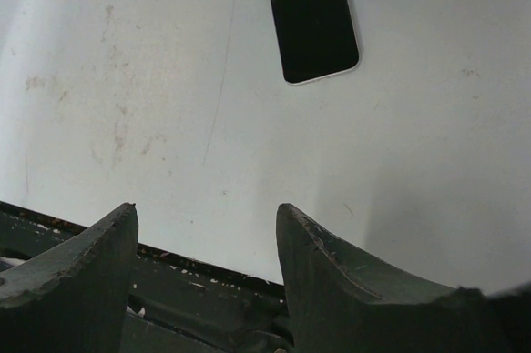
I'd like the distance from the camera to the plain dark phone at (310, 4).
Answer: ~14.7 inches
Do we move right or left to line up with the plain dark phone at (310, 4)?
Answer: right
